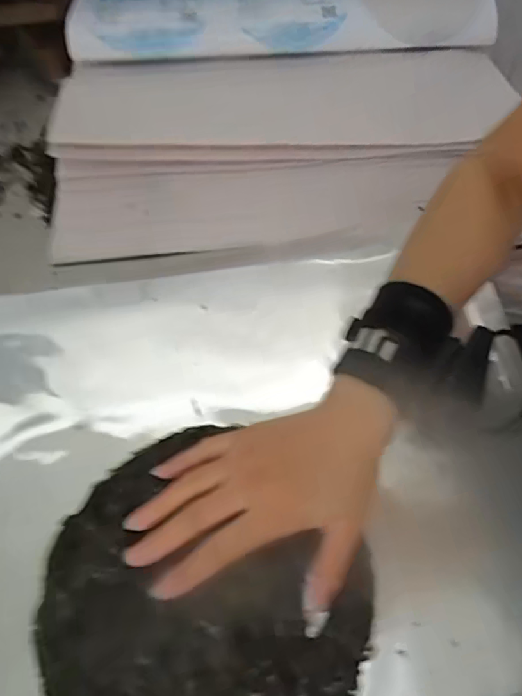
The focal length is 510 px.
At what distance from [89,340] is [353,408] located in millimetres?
231

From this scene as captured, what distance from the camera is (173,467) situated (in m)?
0.362

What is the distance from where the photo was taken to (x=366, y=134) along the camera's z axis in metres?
0.616

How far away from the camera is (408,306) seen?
350mm

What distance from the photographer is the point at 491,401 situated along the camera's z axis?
0.383 meters

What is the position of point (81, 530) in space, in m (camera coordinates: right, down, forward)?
(-0.112, 0.116, 0.352)

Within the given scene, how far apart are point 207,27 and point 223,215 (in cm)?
24.2

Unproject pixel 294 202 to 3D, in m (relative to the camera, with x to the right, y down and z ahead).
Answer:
(0.036, -0.149, 0.506)

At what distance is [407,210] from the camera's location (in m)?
0.509

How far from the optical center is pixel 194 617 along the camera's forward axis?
32.4 cm

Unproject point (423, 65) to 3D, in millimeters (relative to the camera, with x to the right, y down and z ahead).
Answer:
(203, -351, 588)

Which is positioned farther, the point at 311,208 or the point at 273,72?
the point at 273,72

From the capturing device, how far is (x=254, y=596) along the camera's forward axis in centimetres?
32.3

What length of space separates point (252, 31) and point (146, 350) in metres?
0.399

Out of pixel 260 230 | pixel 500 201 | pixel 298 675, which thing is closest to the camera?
pixel 298 675

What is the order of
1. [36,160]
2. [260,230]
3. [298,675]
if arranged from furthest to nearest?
[36,160] → [260,230] → [298,675]

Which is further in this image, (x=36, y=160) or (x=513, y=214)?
(x=36, y=160)

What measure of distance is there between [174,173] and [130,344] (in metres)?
0.184

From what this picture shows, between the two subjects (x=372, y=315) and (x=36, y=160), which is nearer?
(x=372, y=315)

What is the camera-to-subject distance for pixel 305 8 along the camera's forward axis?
570 mm

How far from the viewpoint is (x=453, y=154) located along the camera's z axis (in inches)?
19.68

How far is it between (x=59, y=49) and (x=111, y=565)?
57.5 centimetres

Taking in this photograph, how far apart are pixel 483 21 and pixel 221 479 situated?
24.25 inches
